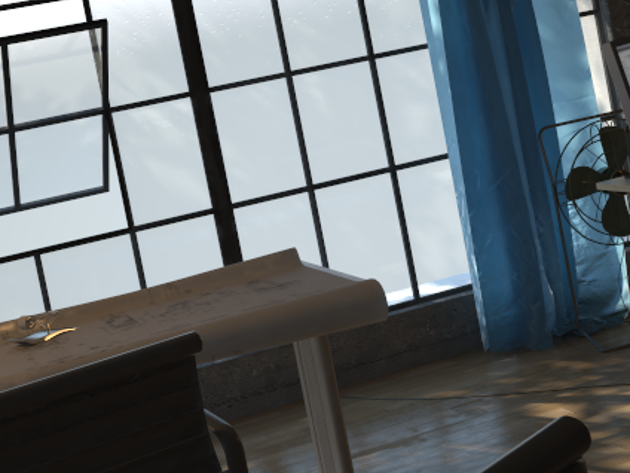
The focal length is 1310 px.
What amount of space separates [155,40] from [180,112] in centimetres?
134

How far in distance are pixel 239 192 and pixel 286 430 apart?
1172 centimetres

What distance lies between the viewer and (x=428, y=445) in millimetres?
4058

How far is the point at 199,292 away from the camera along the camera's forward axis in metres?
3.15

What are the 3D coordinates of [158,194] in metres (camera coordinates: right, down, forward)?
(-1.99, -0.54, 16.61)

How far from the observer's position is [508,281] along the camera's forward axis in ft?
16.0

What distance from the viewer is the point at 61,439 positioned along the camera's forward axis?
2.05 metres

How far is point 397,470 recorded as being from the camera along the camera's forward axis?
12.8 ft

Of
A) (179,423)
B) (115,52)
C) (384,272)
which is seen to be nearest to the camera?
(179,423)

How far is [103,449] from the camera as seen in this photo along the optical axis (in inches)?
82.2

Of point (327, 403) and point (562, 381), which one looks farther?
point (562, 381)

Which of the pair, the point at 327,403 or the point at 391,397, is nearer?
the point at 327,403

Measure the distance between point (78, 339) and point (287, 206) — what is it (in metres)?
12.9

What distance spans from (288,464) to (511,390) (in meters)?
0.82

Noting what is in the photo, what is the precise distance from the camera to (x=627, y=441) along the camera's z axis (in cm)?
377

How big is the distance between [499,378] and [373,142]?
11.1 m

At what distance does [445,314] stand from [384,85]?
36.2ft

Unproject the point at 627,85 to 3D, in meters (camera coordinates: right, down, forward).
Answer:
(0.80, -0.39, 3.35)

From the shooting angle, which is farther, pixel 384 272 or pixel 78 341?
pixel 384 272

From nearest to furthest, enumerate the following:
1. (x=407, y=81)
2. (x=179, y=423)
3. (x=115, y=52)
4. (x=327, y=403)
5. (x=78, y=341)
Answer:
(x=179, y=423) < (x=78, y=341) < (x=327, y=403) < (x=407, y=81) < (x=115, y=52)

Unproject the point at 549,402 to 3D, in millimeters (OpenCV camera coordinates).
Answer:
(743, 521, 4244)

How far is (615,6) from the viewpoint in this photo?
16.9 ft

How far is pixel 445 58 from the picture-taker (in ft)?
15.7
